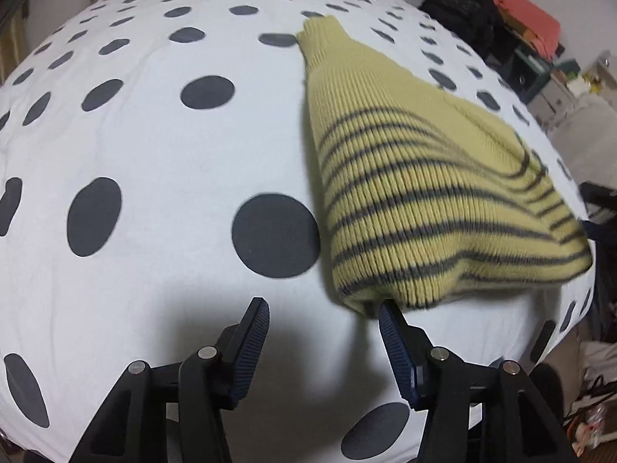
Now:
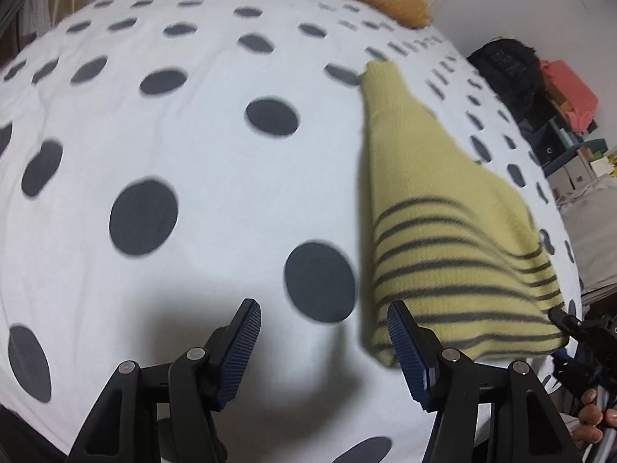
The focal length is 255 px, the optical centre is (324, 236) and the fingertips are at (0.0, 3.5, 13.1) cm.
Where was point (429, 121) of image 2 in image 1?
[375, 56]
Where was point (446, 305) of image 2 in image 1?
[416, 219]
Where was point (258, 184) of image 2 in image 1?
[197, 156]
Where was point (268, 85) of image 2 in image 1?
[202, 67]
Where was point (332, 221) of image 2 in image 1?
[278, 172]
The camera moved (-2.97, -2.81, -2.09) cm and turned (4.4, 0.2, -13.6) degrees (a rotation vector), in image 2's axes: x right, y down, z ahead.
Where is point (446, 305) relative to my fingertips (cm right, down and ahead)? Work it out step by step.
Same point in image 1: (416, 219)
Lens distortion: too large to triangulate
Estimated depth ≈ 14.3 cm
Right of the camera ≈ 7.7 cm
Down from the camera ≈ 4.4 cm
Offset = (right, down, depth) − fingertips = (7.7, 4.4, 14.3) − (0.0, 3.5, 13.1) = (7.7, 0.9, 1.2) cm
Would closing now pinch that exact spot? no
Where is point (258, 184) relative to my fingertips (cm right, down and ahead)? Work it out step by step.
Same point in image 1: (197, 156)
Lens distortion: too large to triangulate
Estimated depth ≈ 19.4 cm
Right of the camera ≈ -5.1 cm
Down from the camera ≈ -4.1 cm
Offset = (right, down, depth) − fingertips = (-5.1, -4.1, 19.4) − (0.0, 3.5, 13.1) = (-5.1, -7.6, 6.3) cm
Would closing now pinch that exact spot? no
